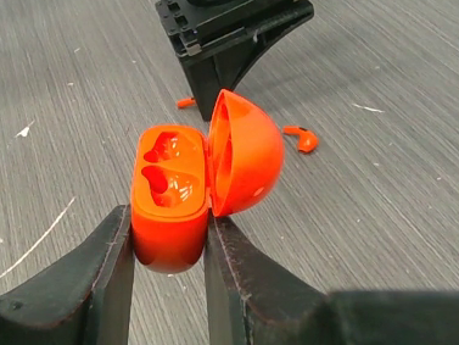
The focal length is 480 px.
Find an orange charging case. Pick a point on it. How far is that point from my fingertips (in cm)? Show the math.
Where the fingertips would meet: pixel (169, 217), depth: about 14.9 cm
Orange charging case: pixel (189, 172), depth: about 13.0 cm
Ahead = object depth - fingertip depth = 13.0 - 14.9 = -1.9 cm
Right of the fingertips: about 0.6 cm
Down from the fingertips: about -1.4 cm
Total distance = sqrt(ahead^2 + right^2 + down^2) = sqrt((-1.9)^2 + 0.6^2 + (-1.4)^2) = 2.4 cm
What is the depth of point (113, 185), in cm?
36.7
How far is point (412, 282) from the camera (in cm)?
28.7
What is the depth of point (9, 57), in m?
0.50
